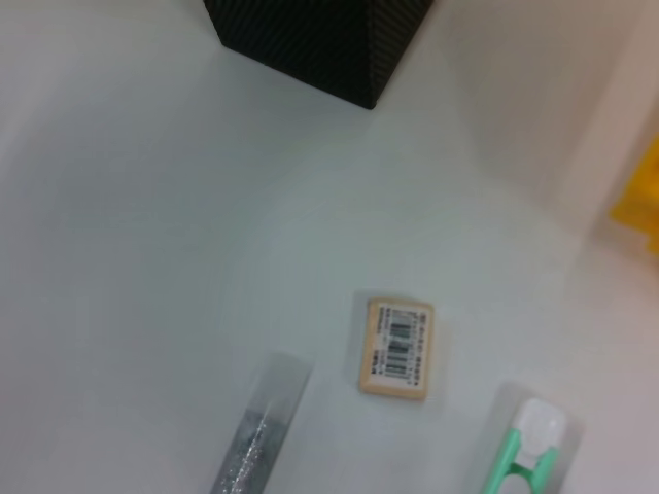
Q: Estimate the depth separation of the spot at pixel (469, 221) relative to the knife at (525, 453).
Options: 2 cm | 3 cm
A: 3 cm
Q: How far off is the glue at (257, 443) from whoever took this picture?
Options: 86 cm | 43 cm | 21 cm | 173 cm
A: 21 cm
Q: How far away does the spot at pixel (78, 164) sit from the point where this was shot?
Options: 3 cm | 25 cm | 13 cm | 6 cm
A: 25 cm
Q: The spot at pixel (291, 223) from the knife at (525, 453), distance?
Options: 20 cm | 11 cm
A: 11 cm
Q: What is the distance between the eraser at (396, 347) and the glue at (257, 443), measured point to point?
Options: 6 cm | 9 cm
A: 6 cm
